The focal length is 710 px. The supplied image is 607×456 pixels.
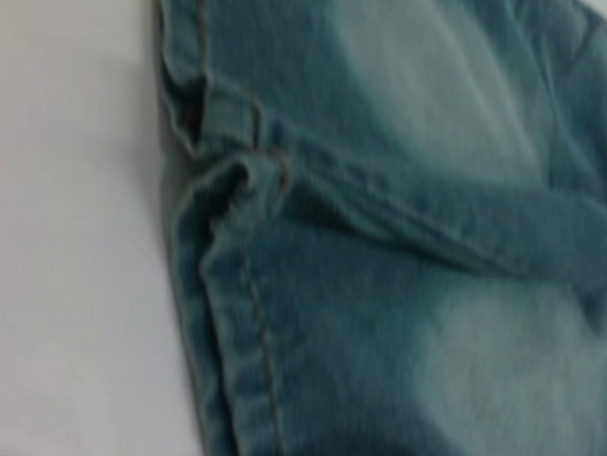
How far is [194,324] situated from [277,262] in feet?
0.114

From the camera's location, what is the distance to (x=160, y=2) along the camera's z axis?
0.204 m

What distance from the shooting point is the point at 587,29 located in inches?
18.44

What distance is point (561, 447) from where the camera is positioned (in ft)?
0.991

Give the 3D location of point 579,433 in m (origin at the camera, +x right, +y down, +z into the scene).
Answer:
(0.120, 0.089, 0.316)

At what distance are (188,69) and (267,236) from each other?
0.170 ft

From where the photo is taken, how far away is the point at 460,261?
259 millimetres

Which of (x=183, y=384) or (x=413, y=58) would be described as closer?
(x=183, y=384)

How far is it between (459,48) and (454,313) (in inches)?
5.36

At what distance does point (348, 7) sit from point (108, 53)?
0.118 metres

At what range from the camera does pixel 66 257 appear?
165 mm

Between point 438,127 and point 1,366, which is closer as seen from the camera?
point 1,366

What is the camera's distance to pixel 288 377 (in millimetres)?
195

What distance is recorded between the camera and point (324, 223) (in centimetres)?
22.3

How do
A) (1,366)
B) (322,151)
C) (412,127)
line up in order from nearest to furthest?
(1,366) → (322,151) → (412,127)

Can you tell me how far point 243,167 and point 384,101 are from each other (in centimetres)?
11.7

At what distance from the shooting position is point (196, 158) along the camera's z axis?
0.596 ft

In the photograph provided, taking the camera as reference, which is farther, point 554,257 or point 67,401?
point 554,257

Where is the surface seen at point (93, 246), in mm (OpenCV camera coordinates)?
(-50, 4, 170)

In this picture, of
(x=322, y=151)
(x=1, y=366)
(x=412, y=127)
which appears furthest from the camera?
(x=412, y=127)

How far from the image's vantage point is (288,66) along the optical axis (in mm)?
239

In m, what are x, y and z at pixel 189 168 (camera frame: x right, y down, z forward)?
(-0.031, -0.016, 0.197)

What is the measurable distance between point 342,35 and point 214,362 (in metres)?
0.141
